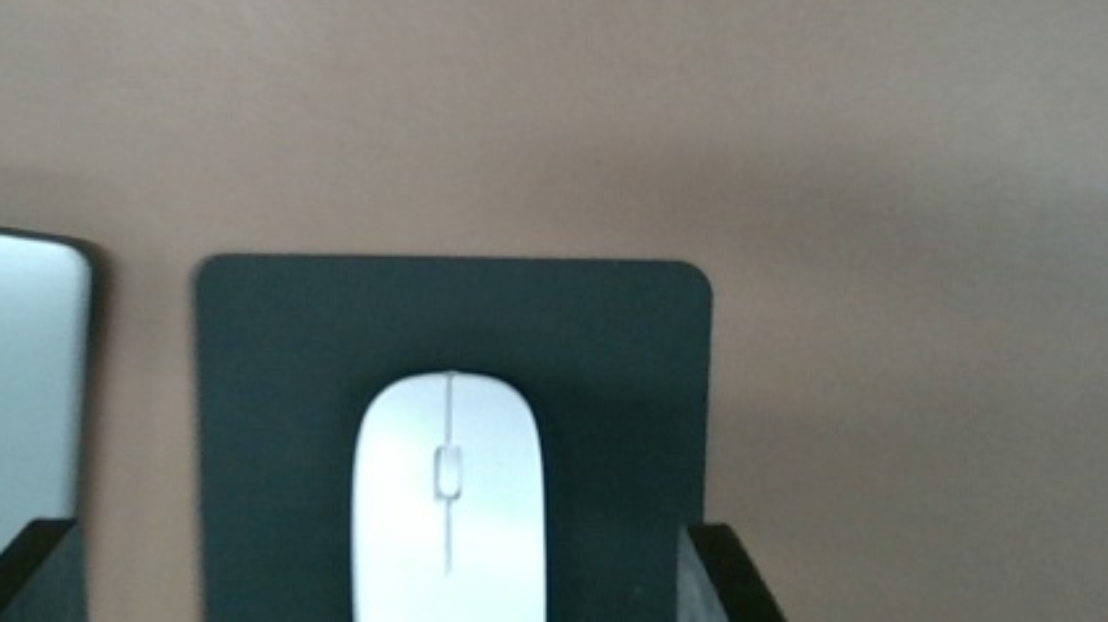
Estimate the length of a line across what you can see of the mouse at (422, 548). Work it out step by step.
Real size ≈ 5.9 cm
Endpoints: (351, 548), (544, 548)
Size in the image = 544 − 351 = 193 px
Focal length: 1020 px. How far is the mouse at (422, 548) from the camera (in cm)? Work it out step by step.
Distance = focal length × real size ÷ size in the image = 1020 × 5.9 ÷ 193 = 31.2 cm
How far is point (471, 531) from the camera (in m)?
0.307
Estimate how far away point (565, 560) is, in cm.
32.6
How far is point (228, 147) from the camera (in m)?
0.320
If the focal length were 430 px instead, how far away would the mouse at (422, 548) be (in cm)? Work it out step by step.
Distance = focal length × real size ÷ size in the image = 430 × 5.9 ÷ 193 = 13.1 cm
